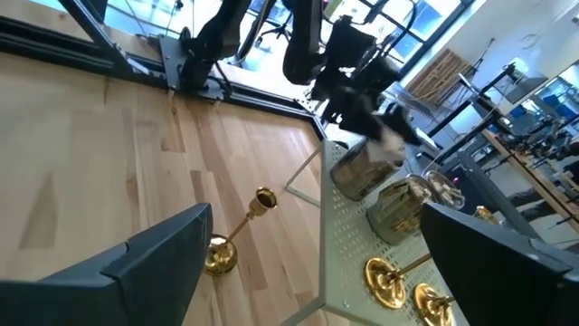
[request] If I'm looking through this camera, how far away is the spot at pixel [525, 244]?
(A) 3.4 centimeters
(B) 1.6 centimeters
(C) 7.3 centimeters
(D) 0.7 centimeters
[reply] C
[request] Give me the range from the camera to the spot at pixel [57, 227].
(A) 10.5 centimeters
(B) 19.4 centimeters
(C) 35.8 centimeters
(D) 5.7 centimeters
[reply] C
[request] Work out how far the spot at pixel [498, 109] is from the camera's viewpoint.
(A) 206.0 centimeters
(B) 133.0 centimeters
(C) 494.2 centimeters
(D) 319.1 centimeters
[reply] D
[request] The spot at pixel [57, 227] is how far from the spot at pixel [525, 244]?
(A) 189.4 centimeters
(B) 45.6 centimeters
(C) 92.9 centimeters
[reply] B
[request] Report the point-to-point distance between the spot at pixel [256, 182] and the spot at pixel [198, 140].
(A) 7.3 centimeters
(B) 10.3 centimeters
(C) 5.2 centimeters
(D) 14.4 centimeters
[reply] D
